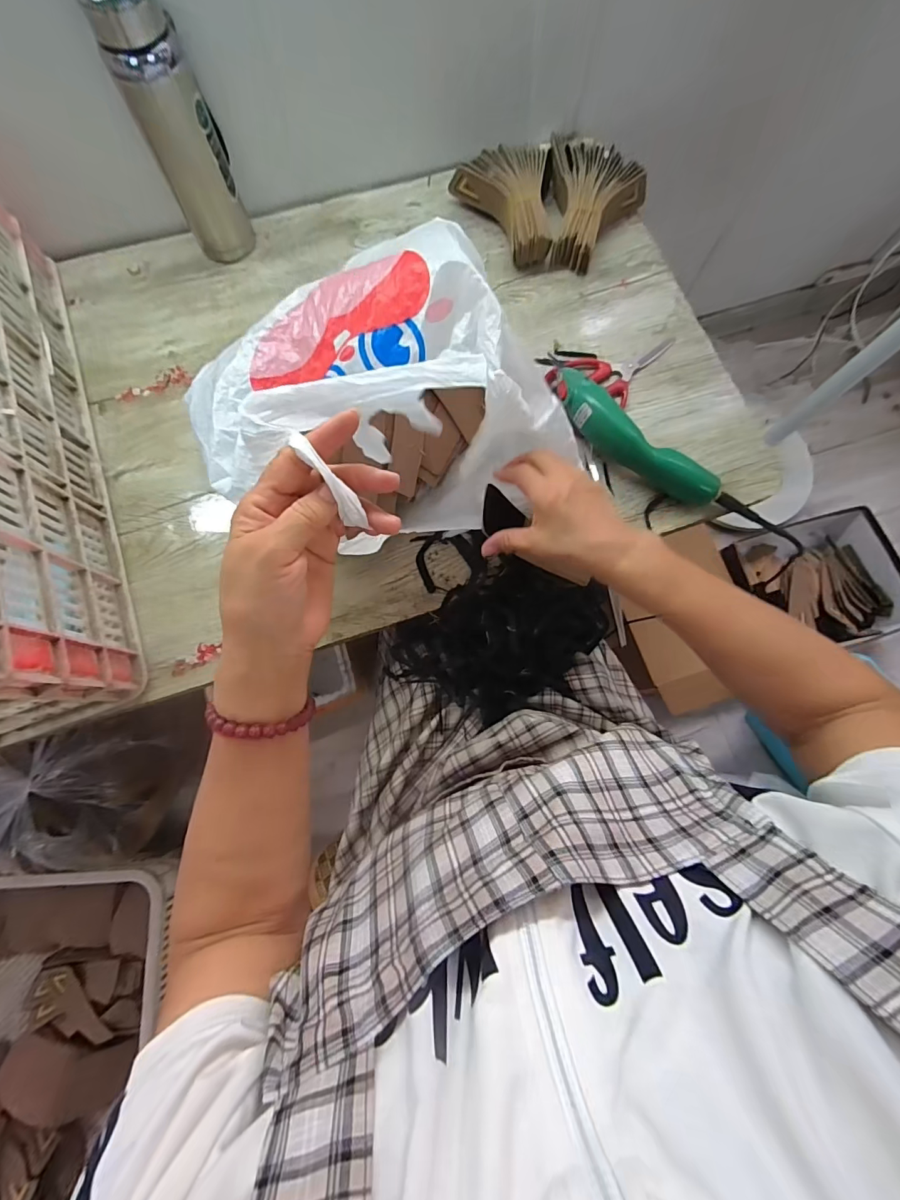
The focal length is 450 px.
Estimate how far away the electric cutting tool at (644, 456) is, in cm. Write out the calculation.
Edge pixels: (558, 373), (717, 497)
Actual size across the line of sight ≈ 22.9 cm
Apparent size = √((717 - 558)² + (497 - 373)²) = 202 px
Depth = focal length × actual size / apparent size = 450 × 22.9 / 202 = 51.0 cm
